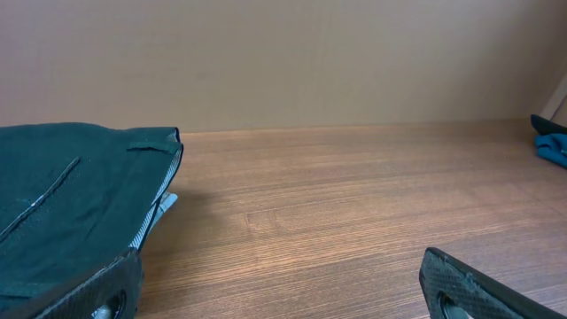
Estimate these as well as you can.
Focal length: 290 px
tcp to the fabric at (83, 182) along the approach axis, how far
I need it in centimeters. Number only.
16.0
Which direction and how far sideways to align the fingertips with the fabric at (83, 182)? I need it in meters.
left: 0.188
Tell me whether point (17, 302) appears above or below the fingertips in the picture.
below
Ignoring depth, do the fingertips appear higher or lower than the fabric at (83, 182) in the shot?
lower
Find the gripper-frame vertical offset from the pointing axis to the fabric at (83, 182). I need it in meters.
down: 0.065
